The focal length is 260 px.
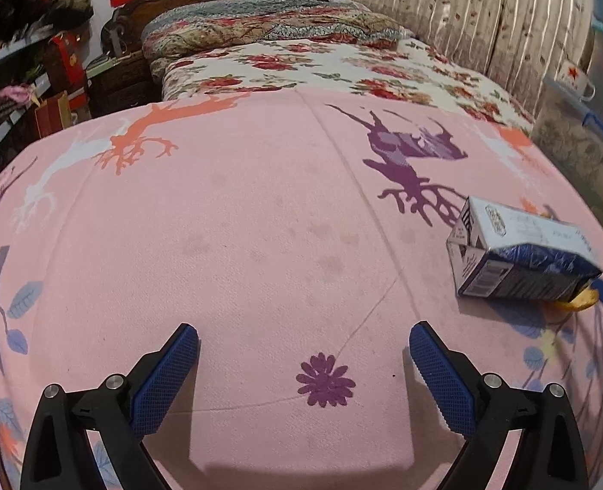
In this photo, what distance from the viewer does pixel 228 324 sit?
0.12 meters

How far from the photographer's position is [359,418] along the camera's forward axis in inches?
3.85

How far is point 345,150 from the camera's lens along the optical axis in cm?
22.9

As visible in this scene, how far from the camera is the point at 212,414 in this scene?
0.09 m

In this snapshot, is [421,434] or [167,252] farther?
[167,252]

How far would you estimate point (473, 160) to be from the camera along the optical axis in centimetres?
26.3

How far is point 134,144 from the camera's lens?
225 millimetres

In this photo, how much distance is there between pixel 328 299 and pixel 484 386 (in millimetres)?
89

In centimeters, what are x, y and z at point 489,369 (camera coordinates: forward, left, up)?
(11.0, -10.9, -7.1)

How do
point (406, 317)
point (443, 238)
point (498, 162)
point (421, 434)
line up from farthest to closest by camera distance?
1. point (498, 162)
2. point (443, 238)
3. point (406, 317)
4. point (421, 434)

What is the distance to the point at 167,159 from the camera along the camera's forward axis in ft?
0.68

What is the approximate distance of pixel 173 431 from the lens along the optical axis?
0.09m

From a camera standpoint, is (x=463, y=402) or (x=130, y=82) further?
(x=130, y=82)

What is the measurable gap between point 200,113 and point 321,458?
33.9 centimetres

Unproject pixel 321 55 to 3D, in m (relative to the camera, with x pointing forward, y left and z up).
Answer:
(0.811, -0.073, 0.723)

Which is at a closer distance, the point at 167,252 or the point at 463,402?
the point at 463,402

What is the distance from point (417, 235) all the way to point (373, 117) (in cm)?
19.6

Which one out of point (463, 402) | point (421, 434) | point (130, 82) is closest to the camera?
point (463, 402)

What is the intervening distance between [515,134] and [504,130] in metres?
0.04

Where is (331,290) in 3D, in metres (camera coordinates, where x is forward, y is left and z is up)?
(0.138, -0.016, -0.024)

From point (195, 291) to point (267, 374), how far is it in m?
0.06

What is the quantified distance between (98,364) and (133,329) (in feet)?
0.10

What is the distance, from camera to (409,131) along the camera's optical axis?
0.28 meters
